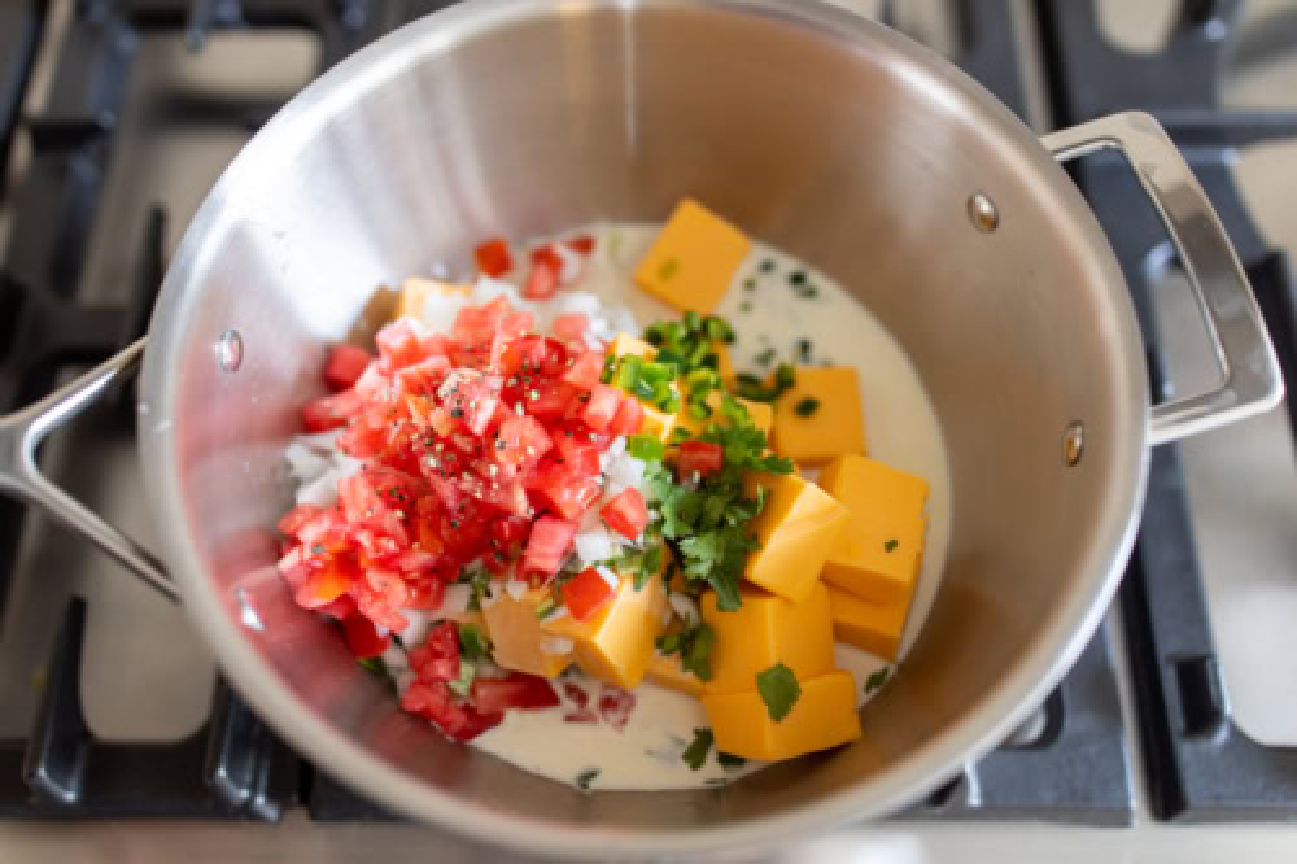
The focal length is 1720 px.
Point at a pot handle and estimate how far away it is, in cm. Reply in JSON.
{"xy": [1199, 268], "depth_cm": 39.1}
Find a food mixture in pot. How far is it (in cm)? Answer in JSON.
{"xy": [623, 507], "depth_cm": 40.5}
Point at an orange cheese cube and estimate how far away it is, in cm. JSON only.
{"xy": [795, 727], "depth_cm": 40.8}
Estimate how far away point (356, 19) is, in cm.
50.8
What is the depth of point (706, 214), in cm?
47.8
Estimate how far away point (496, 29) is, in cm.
43.8
